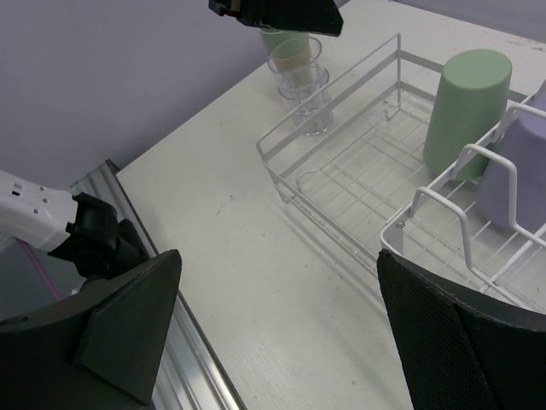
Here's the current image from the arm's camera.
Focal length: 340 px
- Suppose the picture is rotated 180 degrees. Which side of the gripper would the green cup at [471, 102] then be on, right or left?
= left
- Gripper's leading side when heading for the green cup at [471, 102], camera view: right or left?
= right
- Does the dish rack at [359, 179] appear somewhere other than right of the photo's centre?
= no
